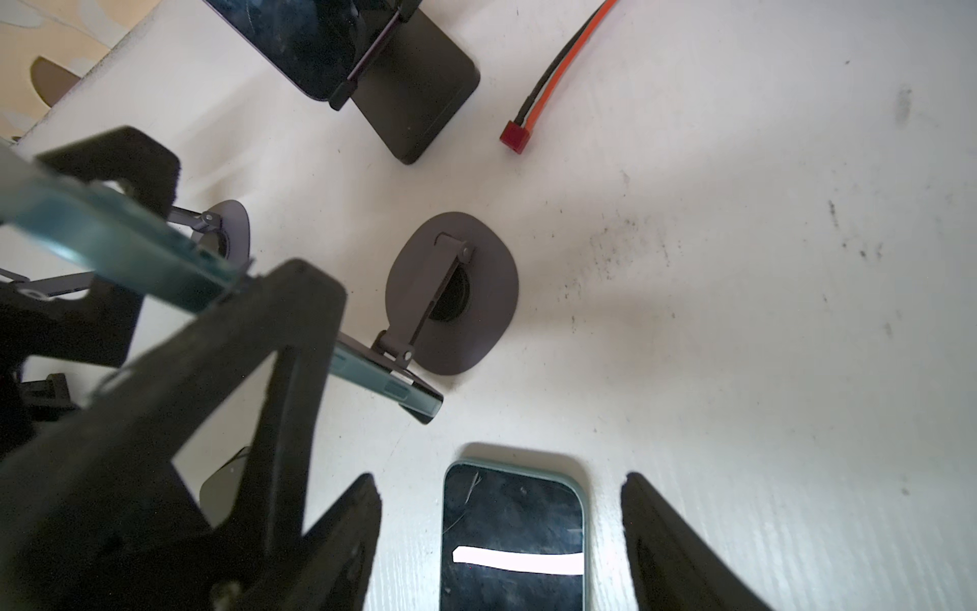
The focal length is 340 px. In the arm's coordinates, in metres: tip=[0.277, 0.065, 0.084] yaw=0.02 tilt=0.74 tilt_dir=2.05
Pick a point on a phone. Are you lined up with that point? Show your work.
Phone: pixel (513, 525)
Spot straight below the gripper: (555, 437)
Gap right in the picture ≈ -0.020 m
Gap up in the picture ≈ -0.037 m
Picture right, in the arm's axes = (cos(yaw), sin(yaw)) = (cos(0.02), sin(0.02)) = (1.000, 0.020)
Picture up, in the arm's axes = (-sin(yaw), cos(yaw)) = (-0.020, 1.000)
Move = gap right × picture right + gap up × picture up = -0.020 × (1.000, 0.020) + (-0.037) × (-0.020, 1.000) = (-0.019, -0.037) m
New position = tip + move = (0.277, 0.065) + (-0.019, -0.037) = (0.258, 0.028) m
Length of the move = √((-0.019)² + (-0.037)²) = 0.042 m
Lined up (within 0.02 m)? 0.042 ≥ 0.02, so no
